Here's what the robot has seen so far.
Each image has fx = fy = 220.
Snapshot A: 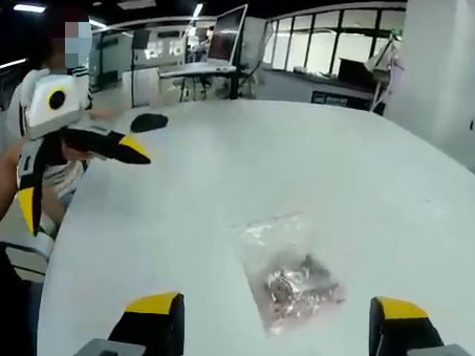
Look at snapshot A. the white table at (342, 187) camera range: 0.327 metres.
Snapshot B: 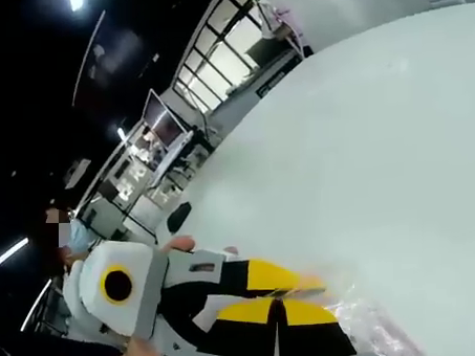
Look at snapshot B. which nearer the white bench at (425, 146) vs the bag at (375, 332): The bag.
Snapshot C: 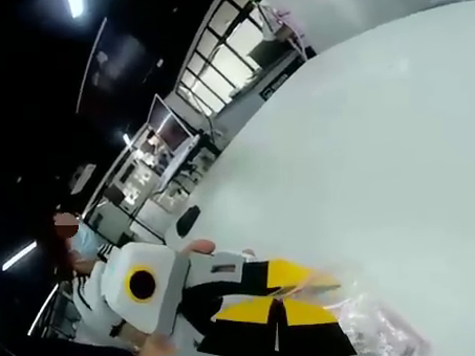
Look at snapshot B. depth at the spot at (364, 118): 0.289 metres.
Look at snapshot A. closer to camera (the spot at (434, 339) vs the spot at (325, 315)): The spot at (434, 339).
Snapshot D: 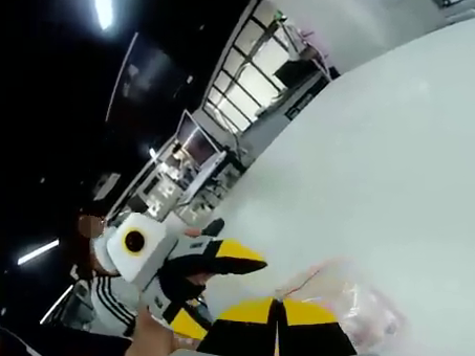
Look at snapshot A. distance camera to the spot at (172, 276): 0.183 metres.
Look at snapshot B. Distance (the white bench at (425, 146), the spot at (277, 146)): 0.313 metres.
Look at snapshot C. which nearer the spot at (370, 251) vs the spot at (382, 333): The spot at (382, 333).
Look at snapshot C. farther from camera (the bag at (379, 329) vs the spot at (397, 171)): The spot at (397, 171).
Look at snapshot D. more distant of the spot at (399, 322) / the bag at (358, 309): The bag at (358, 309).
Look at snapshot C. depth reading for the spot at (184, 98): 5.642 metres.
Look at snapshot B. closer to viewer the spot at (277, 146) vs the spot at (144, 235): The spot at (277, 146).
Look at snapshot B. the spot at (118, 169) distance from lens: 5.046 metres.
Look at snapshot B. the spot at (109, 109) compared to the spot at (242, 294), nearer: The spot at (242, 294).
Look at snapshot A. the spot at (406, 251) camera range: 0.207 metres.
